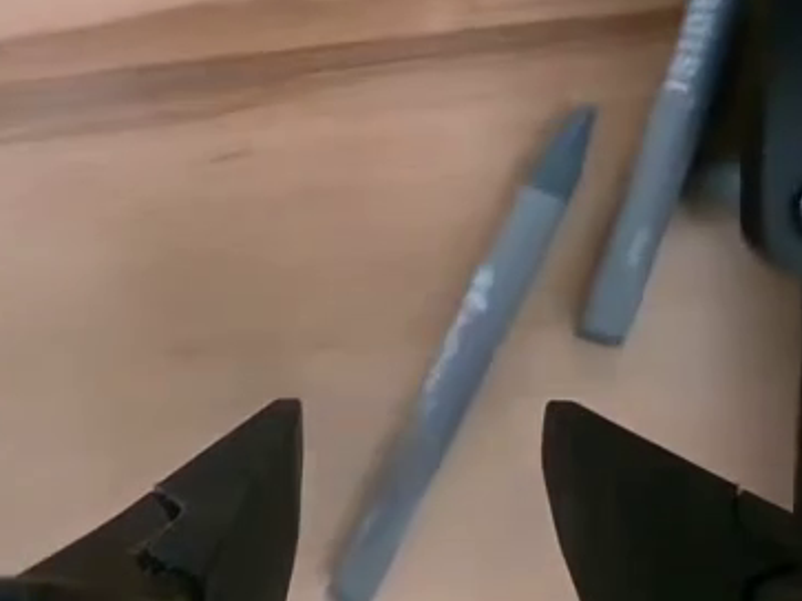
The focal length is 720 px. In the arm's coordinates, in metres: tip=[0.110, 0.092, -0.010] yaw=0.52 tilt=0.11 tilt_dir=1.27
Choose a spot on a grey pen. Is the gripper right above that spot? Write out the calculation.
Grey pen: at (498, 290)
Going straight down, the gripper lands at: (427, 417)
Error right in the picture: about 0.011 m
Error up in the picture: about 0.020 m
Picture right, in the arm's axes = (cos(yaw), sin(yaw)) = (cos(0.52), sin(0.52)) = (0.868, 0.497)
Picture up, in the arm's axes = (-sin(yaw), cos(yaw)) = (-0.497, 0.868)
Move = error right * picture right + error up * picture up = 0.011 * (0.868, 0.497) + 0.020 * (-0.497, 0.868) = (0.000, 0.023) m
Target = tip + move = (0.110, 0.092) + (0.000, 0.023) = (0.110, 0.115) m
Distance to move = sqrt(0.000^2 + 0.023^2) = 0.023 m
Lined up (within 0.02 m)? 0.023 >= 0.02, so no
